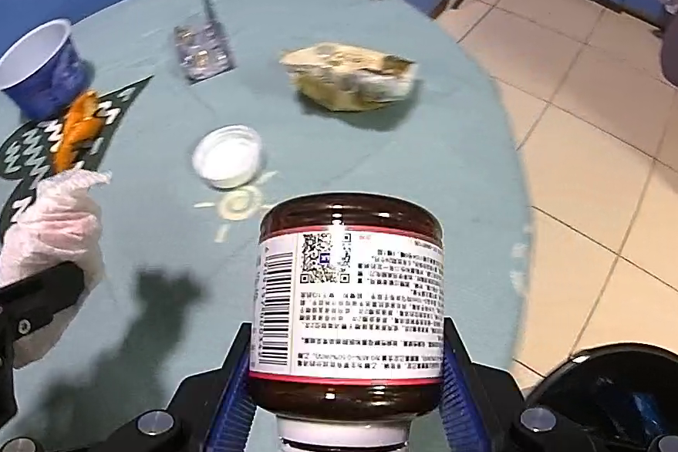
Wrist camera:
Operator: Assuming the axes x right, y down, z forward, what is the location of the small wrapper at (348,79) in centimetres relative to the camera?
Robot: [0.1, -7.2, 25.4]
